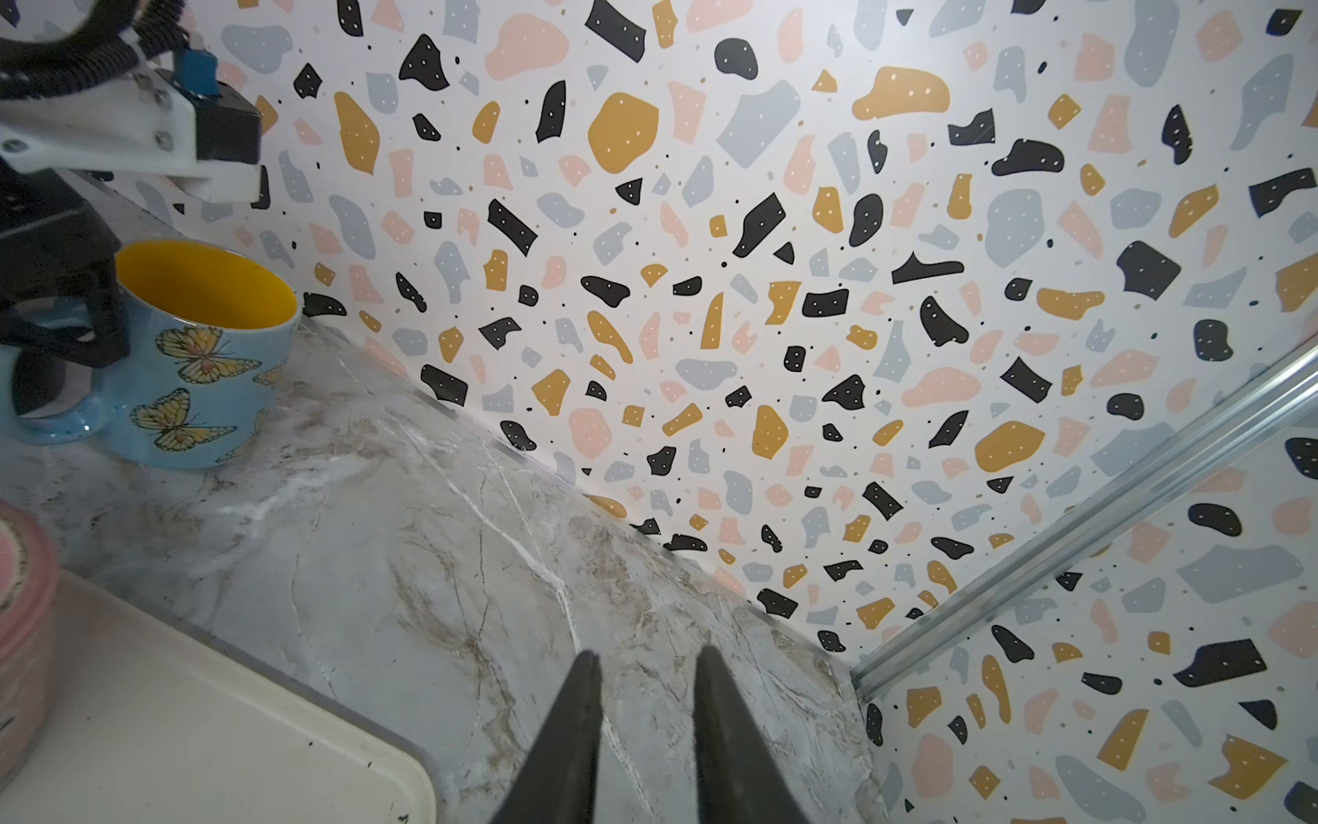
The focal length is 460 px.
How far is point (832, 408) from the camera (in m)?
0.508
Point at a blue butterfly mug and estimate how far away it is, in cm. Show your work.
Location: (176, 404)
Endpoints: (126, 457), (165, 240)
Span in pixels = sqrt((165 - 126)**2 + (457 - 240)**2) = 220 px
Real span ~ 12.5 cm
Depth = focal length * real span / span in pixels = 460 * 12.5 / 220 = 26.1 cm
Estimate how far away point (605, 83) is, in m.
0.405
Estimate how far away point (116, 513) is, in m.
0.285
